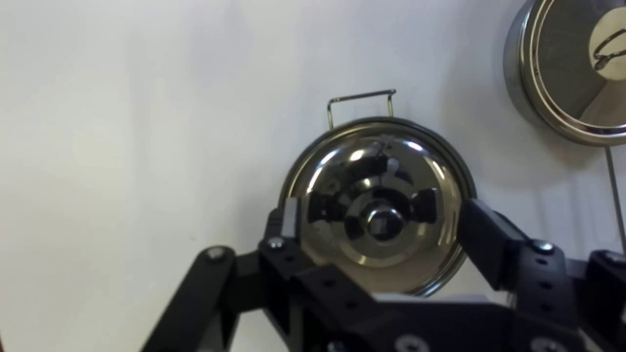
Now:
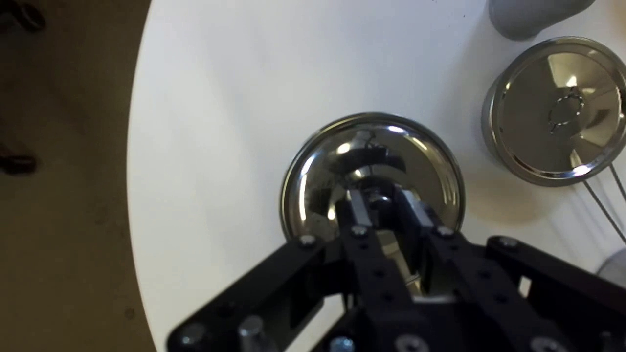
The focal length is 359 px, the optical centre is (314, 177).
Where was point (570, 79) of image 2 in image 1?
out of view
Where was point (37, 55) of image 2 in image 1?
out of view
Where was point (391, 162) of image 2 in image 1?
moved
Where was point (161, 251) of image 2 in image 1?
[27, 49]
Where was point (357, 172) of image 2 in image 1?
moved
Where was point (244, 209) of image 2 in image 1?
[161, 33]
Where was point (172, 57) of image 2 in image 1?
out of view
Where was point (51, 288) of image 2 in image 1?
out of view
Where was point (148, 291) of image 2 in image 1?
out of view
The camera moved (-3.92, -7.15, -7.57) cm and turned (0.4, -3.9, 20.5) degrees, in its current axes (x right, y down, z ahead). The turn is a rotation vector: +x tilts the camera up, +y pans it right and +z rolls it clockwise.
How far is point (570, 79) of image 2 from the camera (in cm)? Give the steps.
Match in image 1: out of view, so can't triangulate
Depth ~ 23.8 cm
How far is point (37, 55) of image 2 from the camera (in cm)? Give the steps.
Match in image 1: out of view, so can't triangulate
Depth ~ 107.8 cm
